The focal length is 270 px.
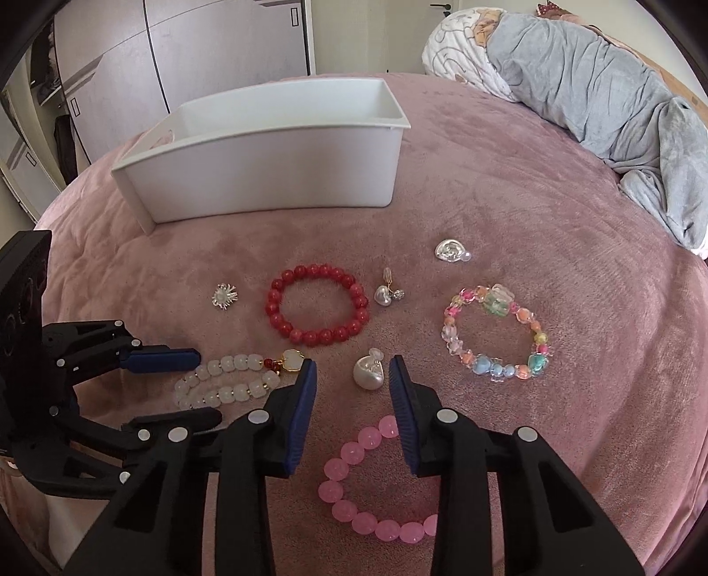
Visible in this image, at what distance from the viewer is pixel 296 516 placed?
0.322ft

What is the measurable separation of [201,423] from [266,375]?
0.165ft

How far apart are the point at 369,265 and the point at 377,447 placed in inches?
5.08

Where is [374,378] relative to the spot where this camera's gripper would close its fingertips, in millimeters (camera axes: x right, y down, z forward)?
(10, 10, 16)

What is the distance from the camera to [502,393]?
0.131 m

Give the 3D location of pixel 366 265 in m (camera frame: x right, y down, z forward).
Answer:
(0.010, -0.022, 0.204)

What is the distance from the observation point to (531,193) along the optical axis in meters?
0.273

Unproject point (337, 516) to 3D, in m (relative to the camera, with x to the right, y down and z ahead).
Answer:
(-0.008, 0.106, 0.098)

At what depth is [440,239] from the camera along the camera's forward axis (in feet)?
0.725

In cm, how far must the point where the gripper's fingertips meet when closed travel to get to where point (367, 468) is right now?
5.2

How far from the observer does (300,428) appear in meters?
0.078

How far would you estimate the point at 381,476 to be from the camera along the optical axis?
0.369 feet

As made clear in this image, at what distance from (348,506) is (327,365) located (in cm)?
8.3

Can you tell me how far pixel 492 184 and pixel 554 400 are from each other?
0.846ft

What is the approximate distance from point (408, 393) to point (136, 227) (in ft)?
1.160

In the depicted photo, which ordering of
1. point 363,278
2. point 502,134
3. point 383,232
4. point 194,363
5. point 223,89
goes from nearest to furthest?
1. point 194,363
2. point 363,278
3. point 383,232
4. point 502,134
5. point 223,89

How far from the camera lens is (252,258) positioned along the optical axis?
208 mm

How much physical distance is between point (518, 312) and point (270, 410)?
0.168 metres

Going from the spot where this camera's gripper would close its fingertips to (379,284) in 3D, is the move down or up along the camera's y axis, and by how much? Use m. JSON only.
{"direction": "up", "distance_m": 0.044}

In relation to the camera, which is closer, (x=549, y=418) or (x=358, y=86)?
(x=549, y=418)

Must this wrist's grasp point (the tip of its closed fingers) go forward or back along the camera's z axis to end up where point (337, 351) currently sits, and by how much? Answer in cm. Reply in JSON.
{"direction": "forward", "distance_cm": 3.5}

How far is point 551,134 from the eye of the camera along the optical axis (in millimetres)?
475

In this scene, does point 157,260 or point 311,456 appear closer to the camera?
point 311,456

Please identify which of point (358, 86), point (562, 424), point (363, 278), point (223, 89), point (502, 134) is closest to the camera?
point (562, 424)

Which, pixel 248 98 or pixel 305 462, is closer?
pixel 305 462

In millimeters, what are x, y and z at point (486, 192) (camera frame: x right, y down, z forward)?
(151, -116, 269)

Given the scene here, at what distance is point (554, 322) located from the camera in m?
0.157
